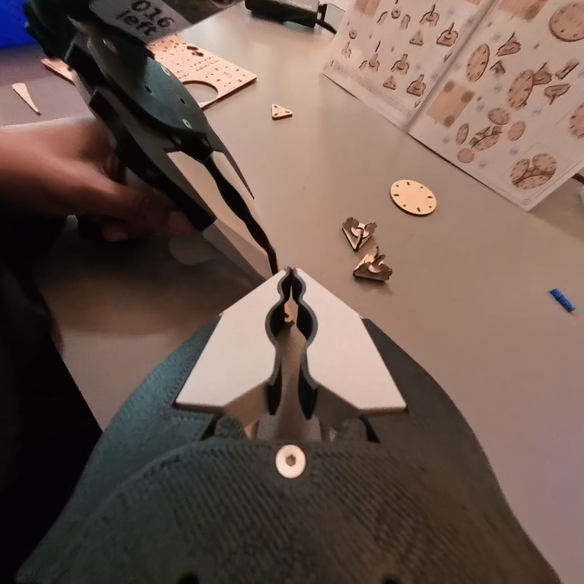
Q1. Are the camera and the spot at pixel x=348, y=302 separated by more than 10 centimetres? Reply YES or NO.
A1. YES

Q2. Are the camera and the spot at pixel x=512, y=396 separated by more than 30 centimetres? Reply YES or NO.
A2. NO

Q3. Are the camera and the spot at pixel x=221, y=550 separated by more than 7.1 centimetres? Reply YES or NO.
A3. NO

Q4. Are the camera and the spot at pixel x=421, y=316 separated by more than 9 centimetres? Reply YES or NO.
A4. YES

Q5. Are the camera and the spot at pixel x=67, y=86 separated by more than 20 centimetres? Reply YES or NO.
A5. YES

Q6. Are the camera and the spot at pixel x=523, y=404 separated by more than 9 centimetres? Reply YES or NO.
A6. YES

